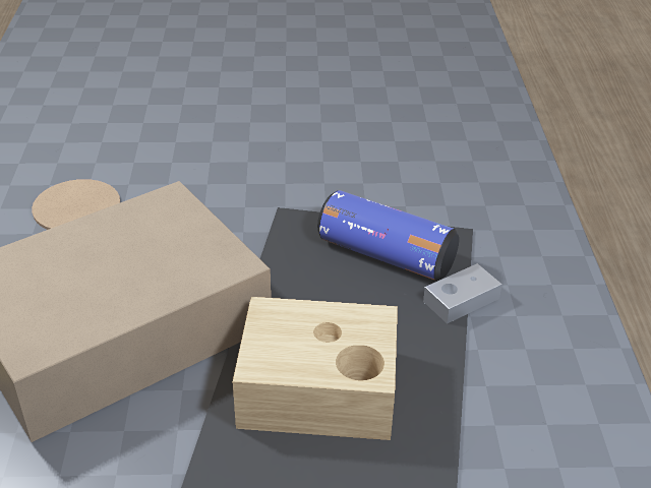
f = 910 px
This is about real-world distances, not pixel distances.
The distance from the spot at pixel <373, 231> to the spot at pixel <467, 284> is 103 mm.
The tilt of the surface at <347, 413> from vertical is 0°.
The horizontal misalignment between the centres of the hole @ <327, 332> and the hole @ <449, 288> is 151 mm.
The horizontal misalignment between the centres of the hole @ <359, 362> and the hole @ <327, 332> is 42 mm.
